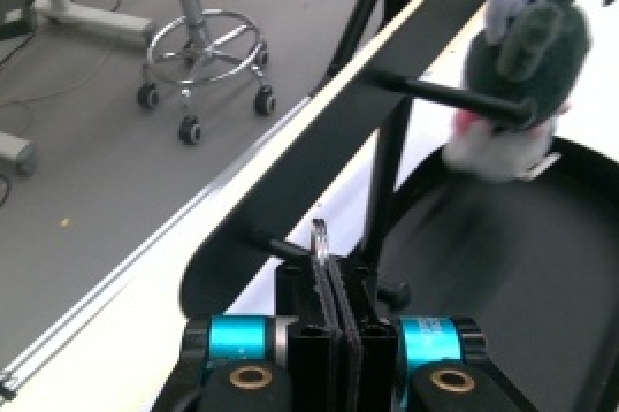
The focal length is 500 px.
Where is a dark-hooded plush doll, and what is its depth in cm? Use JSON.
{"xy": [530, 49], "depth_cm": 21.8}
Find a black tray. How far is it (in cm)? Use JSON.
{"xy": [537, 256], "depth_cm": 31.7}
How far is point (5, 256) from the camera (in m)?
1.248
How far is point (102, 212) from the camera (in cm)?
128.2
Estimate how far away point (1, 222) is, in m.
1.307
